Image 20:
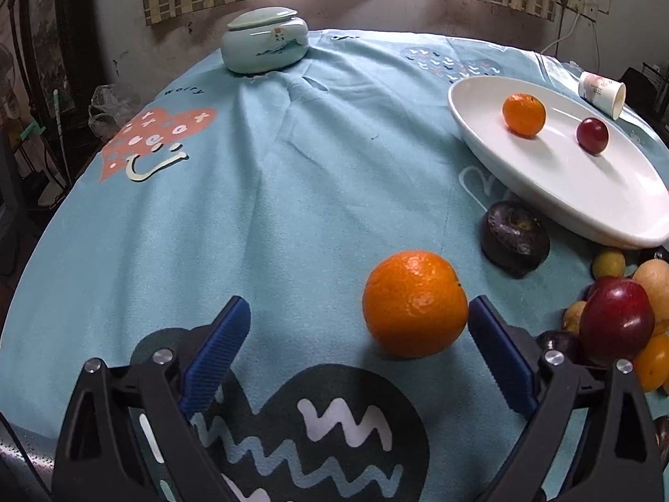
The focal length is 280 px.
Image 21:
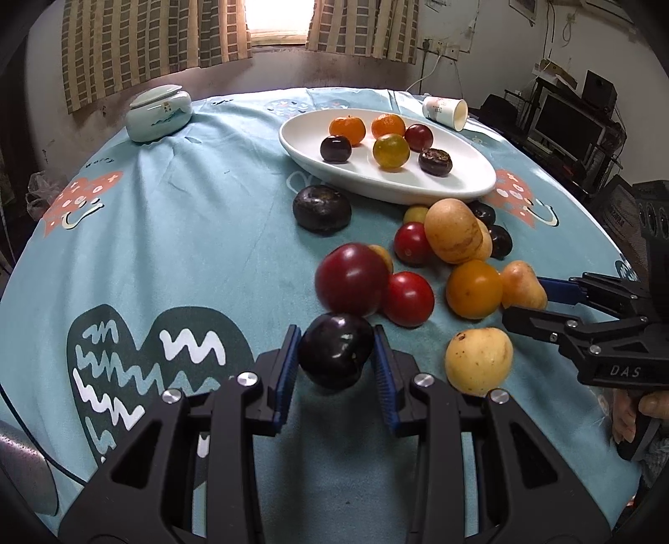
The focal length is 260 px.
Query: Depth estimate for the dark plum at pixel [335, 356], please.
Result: The dark plum at pixel [335, 356] sits about 9.9 cm away.
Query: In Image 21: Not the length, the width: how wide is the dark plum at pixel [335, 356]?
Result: Best guess: 2.9 cm.
